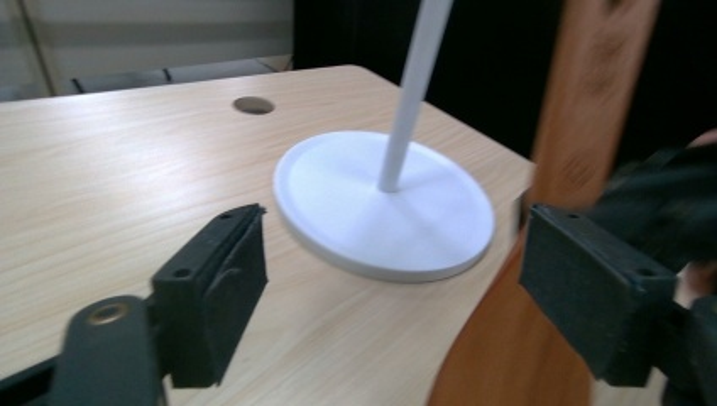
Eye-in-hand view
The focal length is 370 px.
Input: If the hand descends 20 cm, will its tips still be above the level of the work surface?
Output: No.
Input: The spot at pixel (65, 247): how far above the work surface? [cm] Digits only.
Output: 0.0
